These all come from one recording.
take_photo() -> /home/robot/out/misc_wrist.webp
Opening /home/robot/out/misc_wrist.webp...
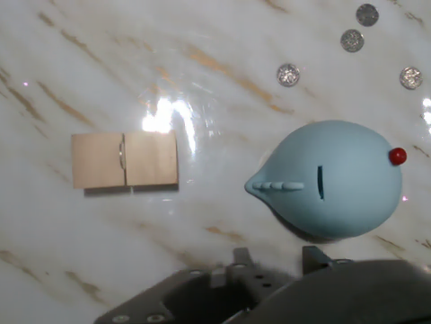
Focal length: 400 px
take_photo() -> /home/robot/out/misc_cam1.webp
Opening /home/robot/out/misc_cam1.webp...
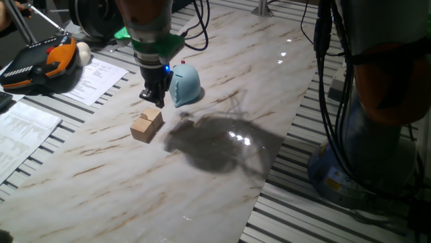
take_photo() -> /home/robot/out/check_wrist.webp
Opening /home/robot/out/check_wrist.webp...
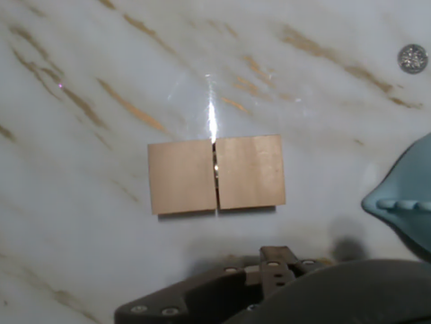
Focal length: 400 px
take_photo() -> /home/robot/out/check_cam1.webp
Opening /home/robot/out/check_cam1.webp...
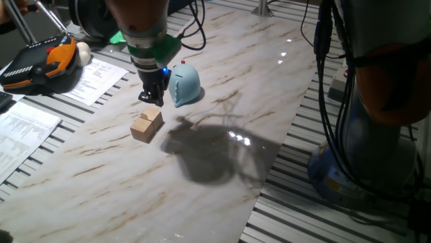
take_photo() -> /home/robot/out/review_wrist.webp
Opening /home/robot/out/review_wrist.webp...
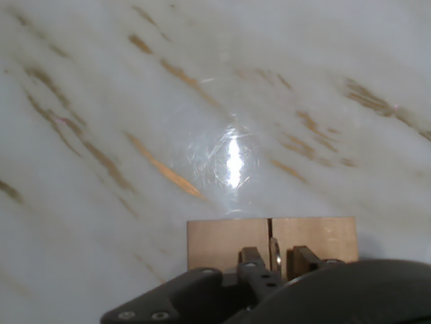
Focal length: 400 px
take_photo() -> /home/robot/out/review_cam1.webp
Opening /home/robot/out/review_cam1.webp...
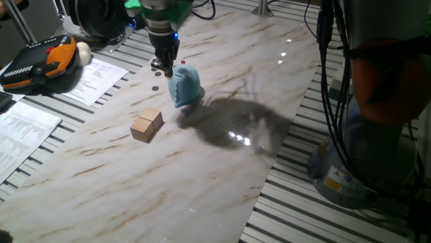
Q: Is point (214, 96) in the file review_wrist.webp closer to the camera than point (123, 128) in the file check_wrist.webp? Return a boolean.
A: true
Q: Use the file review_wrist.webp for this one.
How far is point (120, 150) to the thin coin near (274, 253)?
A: 12.8cm
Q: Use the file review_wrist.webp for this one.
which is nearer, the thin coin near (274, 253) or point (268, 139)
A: the thin coin near (274, 253)
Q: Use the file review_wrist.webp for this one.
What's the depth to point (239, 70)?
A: 29.2cm
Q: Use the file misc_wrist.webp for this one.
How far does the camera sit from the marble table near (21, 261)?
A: 40.5cm
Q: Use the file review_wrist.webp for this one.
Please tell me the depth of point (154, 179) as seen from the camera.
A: 27.9cm
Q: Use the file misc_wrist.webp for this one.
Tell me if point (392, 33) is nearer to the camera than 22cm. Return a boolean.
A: false
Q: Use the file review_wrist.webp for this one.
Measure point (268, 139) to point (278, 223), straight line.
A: 7.6cm
